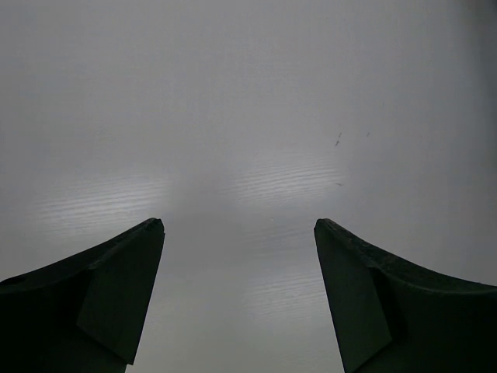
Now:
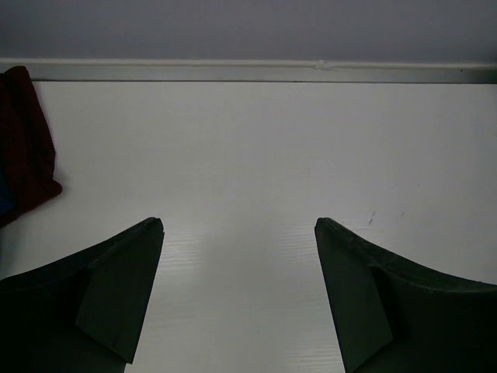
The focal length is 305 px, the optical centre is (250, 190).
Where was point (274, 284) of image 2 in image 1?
[241, 213]
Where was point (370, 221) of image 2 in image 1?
[337, 143]
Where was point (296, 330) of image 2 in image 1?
[266, 257]
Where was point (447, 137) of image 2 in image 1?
[412, 53]
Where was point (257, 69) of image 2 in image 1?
out of view
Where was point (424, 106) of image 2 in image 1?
[390, 18]
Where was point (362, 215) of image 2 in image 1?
[329, 137]
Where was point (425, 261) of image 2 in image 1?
[389, 181]
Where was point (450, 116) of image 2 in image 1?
[416, 31]
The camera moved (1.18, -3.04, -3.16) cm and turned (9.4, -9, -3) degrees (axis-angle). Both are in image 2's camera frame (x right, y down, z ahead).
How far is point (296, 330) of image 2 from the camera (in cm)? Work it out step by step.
In image 1: (266, 257)
Lens distortion: small
Corrected for the turn = (266, 257) rotated by (-9.4, 9, 3) degrees = (312, 316)
Disparity in x = 312 − 296 = 16 px
Pixels from centre = 312 − 250 = 62 px
Depth = (focal length × move right − pixels from centre × move ahead) / disparity = (305 × 1.18 − 62 × (-3.16)) / 16 = (359.9 − (-195.92)) / 16 = 555.82 / 16 = 34.7 cm
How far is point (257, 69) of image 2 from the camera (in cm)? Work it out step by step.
In image 1: out of view, so can't triangulate
Depth by eye ≈ 41.7 cm
